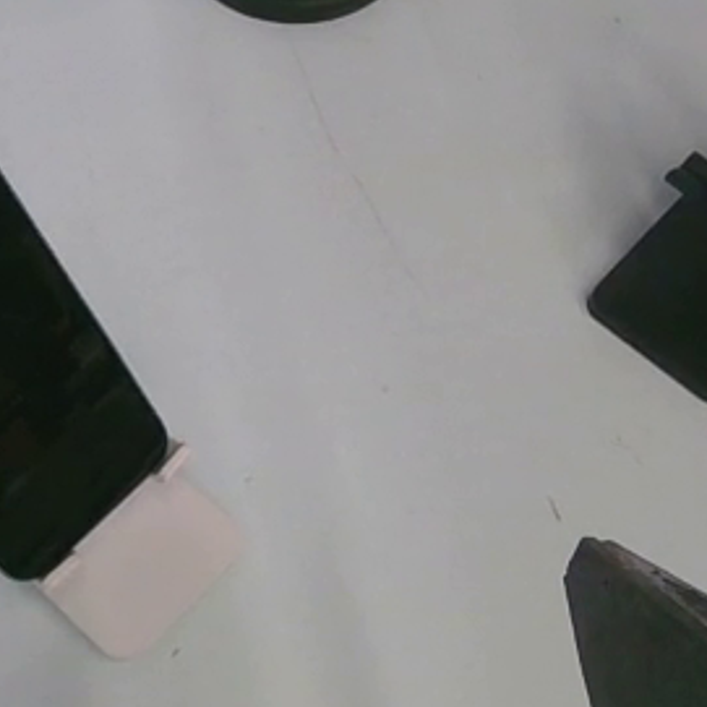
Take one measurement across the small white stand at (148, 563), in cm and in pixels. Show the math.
Real size ≈ 6.8 cm
Endpoints: (79, 630), (212, 502)
Size in pixels = √((212 - 79)² + (630 - 502)²) = 185 px
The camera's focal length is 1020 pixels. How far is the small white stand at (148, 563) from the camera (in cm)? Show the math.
Depth = focal length × real size / size in pixels = 1020 × 6.8 / 185 = 37.5 cm
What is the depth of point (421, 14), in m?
0.491
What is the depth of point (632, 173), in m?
0.455
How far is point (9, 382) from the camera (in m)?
0.297
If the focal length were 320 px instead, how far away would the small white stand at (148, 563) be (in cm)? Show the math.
Depth = focal length × real size / size in pixels = 320 × 6.8 / 185 = 11.8 cm
